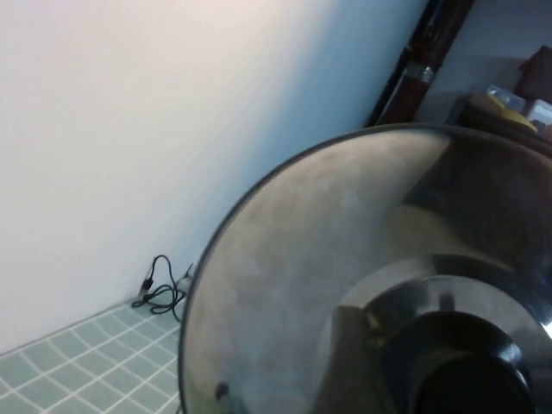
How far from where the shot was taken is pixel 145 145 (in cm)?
55.7

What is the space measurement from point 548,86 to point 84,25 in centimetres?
160.5

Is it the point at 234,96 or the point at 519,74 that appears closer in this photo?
the point at 234,96

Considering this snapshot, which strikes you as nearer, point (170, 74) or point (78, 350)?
point (170, 74)

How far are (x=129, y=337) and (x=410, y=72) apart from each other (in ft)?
4.750

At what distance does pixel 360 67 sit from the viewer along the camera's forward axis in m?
1.239

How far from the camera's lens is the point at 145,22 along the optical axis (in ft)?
1.488

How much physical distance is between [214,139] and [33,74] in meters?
0.339

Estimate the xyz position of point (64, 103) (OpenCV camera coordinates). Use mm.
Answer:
(-167, -88, 421)

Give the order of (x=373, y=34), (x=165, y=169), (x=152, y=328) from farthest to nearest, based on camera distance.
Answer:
(x=373, y=34), (x=152, y=328), (x=165, y=169)

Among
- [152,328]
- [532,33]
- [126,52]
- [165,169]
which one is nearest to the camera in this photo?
[126,52]

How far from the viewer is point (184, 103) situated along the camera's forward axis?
58.4 cm

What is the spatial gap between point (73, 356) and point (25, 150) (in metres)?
0.315

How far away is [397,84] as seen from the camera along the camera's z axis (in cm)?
183.1

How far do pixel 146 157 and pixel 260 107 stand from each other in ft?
0.910

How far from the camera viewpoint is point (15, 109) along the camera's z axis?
1.252 ft

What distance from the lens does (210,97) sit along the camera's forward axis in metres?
0.634

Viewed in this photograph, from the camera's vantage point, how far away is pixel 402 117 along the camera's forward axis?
1.862 m

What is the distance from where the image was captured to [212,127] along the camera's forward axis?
0.682m

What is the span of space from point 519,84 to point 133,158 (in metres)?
1.510

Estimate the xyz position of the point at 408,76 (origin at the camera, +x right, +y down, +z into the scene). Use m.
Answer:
(0.473, -0.480, 1.826)

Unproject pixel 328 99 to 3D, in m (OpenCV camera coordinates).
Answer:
(0.120, -0.247, 1.127)

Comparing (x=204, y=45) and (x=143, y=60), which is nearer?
(x=143, y=60)
